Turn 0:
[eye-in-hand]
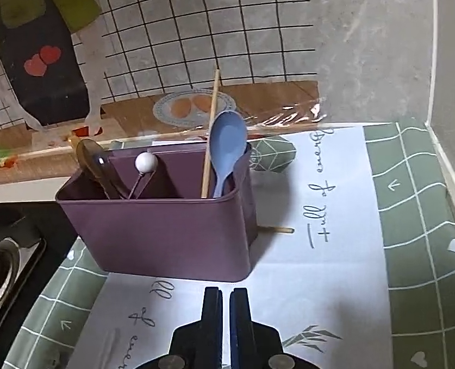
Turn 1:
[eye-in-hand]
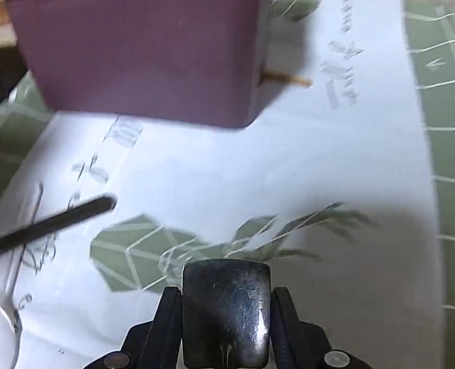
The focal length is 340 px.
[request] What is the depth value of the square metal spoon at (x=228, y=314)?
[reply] 0.103 meters
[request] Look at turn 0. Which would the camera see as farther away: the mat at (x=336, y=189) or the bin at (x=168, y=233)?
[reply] The mat
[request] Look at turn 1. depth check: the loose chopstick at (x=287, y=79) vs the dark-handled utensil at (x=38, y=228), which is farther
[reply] The loose chopstick
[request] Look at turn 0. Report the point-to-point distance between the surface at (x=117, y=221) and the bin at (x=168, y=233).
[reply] 0.050 meters
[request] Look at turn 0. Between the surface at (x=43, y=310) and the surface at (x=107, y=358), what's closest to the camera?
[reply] The surface at (x=107, y=358)
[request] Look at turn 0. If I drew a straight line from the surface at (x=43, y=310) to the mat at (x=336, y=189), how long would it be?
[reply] 0.374 meters
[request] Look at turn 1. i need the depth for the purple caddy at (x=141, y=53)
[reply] 0.193 meters
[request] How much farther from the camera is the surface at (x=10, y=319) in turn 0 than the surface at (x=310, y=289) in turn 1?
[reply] 0.152 meters
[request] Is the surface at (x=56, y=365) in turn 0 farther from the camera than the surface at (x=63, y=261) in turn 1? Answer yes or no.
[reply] Yes
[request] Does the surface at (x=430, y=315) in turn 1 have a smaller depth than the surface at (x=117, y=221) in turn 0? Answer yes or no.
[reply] Yes
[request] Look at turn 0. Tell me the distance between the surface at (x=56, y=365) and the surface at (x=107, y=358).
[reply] 0.060 meters
